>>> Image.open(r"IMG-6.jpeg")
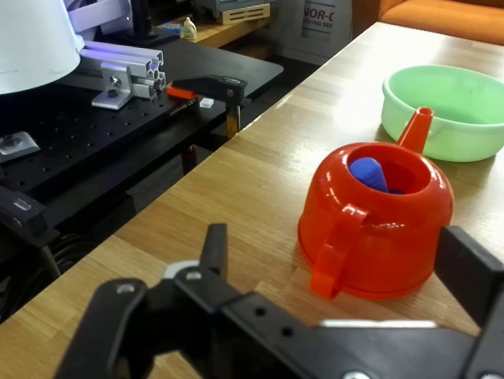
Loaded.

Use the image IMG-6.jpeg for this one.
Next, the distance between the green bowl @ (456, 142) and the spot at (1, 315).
Around 0.438 meters.
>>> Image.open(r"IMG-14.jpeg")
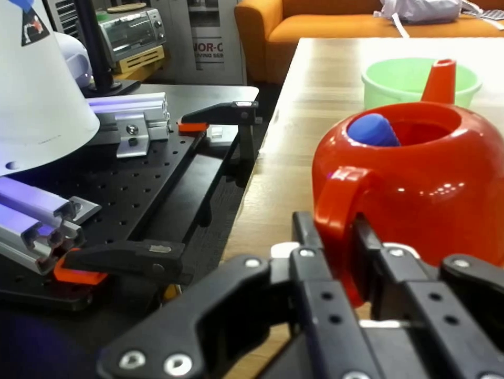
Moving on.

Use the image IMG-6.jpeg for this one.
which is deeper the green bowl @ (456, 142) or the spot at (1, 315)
The green bowl @ (456, 142).
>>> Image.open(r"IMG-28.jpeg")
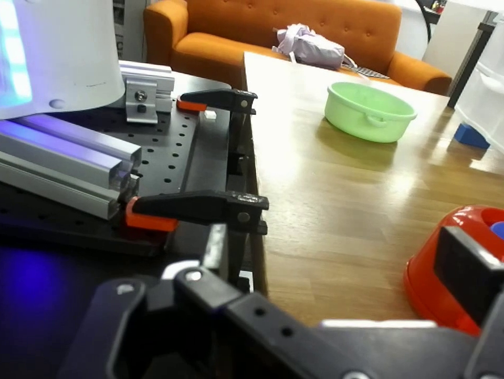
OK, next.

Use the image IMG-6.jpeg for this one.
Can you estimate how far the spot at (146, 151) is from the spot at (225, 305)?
Around 0.337 meters.
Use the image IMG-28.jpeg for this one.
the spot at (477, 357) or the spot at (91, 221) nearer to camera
The spot at (477, 357).
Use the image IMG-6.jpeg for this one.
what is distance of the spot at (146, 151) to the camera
Around 0.407 meters.
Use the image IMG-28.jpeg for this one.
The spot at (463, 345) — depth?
Around 0.087 meters.
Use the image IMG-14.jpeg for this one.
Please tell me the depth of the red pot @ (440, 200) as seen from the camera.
Around 0.164 meters.
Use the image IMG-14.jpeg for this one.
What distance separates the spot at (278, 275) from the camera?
Around 0.123 meters.
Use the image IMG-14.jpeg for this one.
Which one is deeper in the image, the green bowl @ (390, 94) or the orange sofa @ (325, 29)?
The orange sofa.
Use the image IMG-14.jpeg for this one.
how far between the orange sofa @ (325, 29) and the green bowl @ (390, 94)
Around 1.953 meters.
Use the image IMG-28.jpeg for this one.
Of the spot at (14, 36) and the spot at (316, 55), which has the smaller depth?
The spot at (14, 36).
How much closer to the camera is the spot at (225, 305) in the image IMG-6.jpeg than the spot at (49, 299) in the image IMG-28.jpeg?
0.146 meters.
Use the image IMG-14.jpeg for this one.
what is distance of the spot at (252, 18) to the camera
Around 2.198 meters.
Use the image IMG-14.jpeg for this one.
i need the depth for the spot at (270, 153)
Around 0.481 meters.
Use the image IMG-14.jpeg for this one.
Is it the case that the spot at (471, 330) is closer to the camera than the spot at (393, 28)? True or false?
True.
